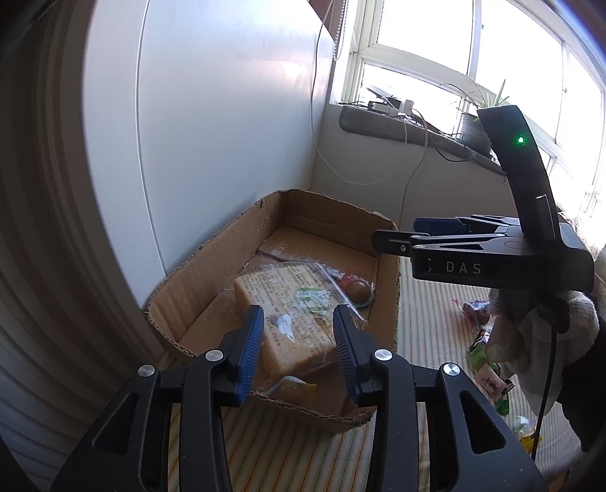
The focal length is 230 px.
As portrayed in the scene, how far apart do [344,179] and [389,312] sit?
0.573m

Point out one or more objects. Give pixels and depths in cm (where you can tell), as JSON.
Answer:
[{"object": "window sill", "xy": [398, 125]}, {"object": "cardboard box", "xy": [182, 280], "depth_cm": 17.5}, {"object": "wrapped bread loaf", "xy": [292, 314], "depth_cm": 18.1}]

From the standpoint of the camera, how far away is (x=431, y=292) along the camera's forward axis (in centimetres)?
28.3

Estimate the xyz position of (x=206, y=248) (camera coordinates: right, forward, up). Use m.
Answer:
(-0.083, 0.201, 0.003)

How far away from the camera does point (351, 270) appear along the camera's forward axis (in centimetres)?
29.4

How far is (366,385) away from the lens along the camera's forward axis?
68 mm

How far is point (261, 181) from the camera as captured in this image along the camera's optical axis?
32.5 cm

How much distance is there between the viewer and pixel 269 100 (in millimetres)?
255

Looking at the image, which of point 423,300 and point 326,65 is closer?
point 423,300

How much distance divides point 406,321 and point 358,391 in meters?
0.205

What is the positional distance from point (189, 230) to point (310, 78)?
393 millimetres

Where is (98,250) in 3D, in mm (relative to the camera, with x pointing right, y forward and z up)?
(-120, 102, 1)

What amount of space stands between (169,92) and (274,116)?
0.679 ft

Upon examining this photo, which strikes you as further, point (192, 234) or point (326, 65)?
point (326, 65)

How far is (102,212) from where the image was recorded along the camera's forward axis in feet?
0.290

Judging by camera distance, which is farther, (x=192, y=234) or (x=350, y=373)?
(x=192, y=234)

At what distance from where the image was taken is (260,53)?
185 mm

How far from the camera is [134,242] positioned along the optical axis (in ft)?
0.394
